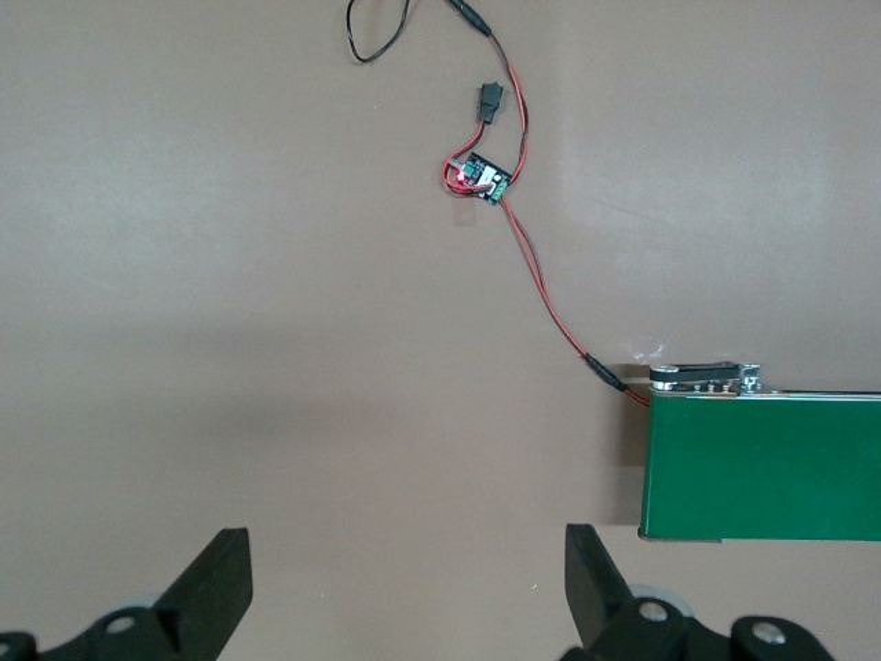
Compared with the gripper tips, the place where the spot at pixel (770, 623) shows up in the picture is lower.
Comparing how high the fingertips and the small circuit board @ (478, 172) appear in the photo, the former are lower.
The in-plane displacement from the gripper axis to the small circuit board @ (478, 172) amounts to 4.4 cm to the right and 19.6 cm up.
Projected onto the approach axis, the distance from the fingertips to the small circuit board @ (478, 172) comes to 40.2 cm.
